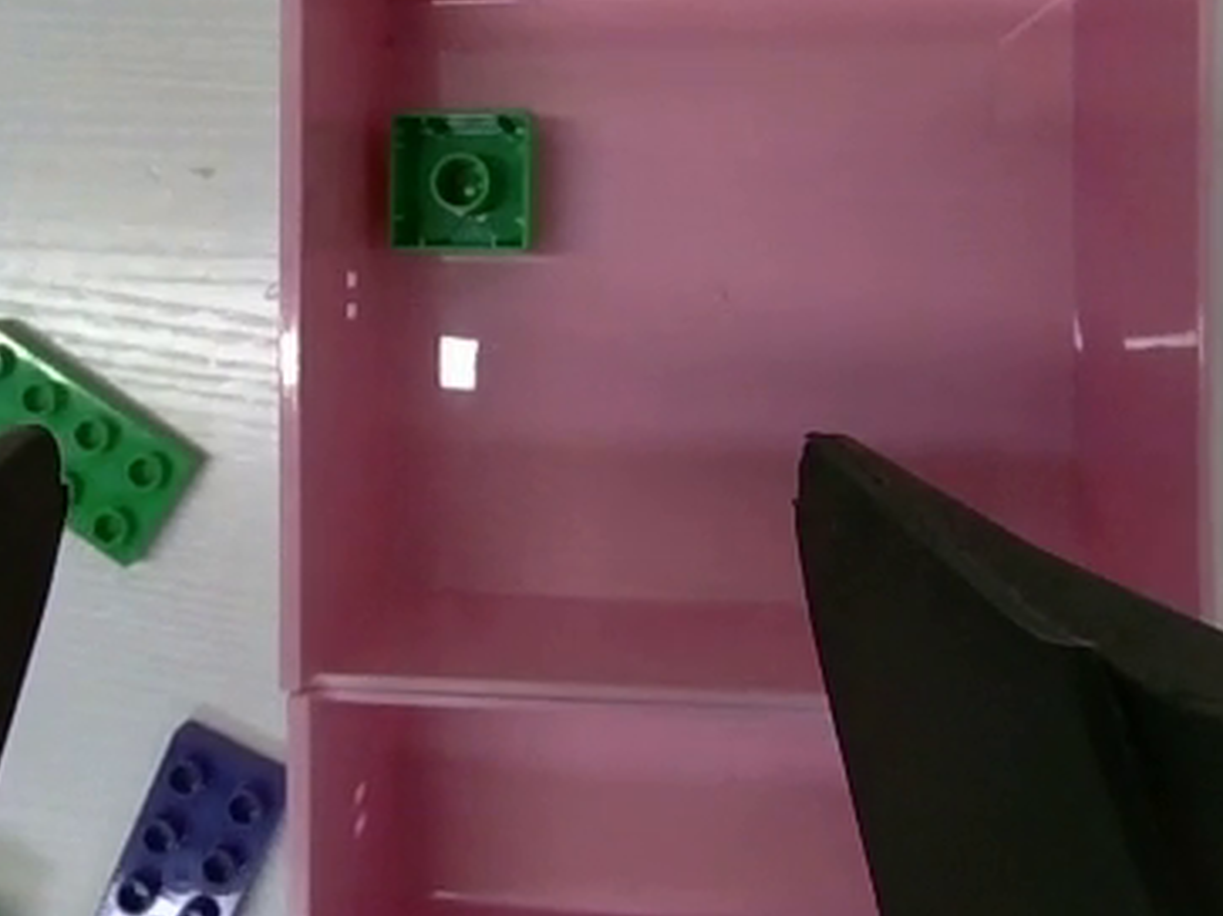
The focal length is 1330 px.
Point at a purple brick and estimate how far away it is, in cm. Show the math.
Pixel: (186, 846)
Opposite edges: (126, 839), (247, 891)
Apparent span = √((247 − 126)² + (891 − 839)²) = 132 px
True span ≈ 3.2 cm
Distance from the camera = focal length × true span / apparent span = 1330 × 3.2 / 132 = 32.2 cm
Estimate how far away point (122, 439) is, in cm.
32.1
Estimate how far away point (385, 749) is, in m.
0.30
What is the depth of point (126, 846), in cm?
32.1
